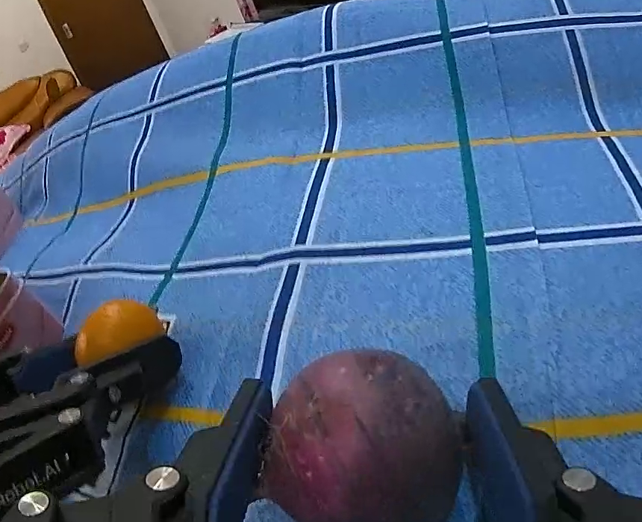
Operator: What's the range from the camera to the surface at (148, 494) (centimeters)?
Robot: Somewhere near 7.0 centimetres.
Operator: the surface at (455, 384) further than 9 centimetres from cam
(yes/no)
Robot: Yes
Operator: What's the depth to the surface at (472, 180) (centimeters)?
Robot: Around 20.4 centimetres.
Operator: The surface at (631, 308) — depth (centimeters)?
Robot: Maybe 12.7 centimetres.
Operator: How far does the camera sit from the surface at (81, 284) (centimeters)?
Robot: Estimated at 26.1 centimetres.
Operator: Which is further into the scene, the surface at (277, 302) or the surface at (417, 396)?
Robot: The surface at (277, 302) is the farther one.
